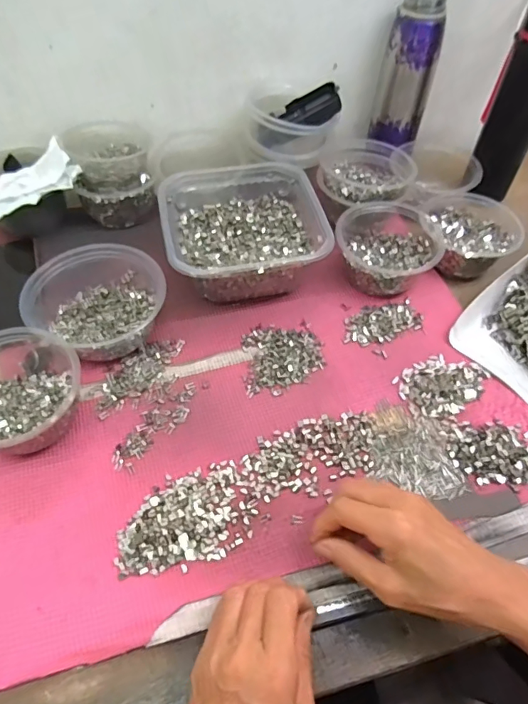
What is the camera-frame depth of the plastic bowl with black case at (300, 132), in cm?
59.7
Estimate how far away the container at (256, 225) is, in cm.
54.9
